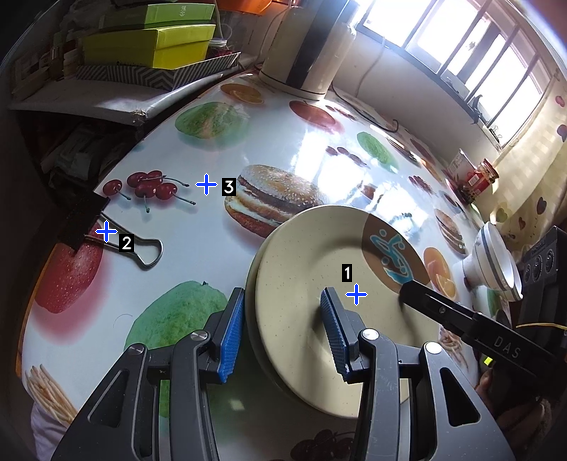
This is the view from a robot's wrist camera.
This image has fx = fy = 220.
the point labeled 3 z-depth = 17.0 centimetres
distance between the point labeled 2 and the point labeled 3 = 9.0 centimetres
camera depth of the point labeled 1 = 13.7 centimetres
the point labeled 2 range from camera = 12.0 centimetres
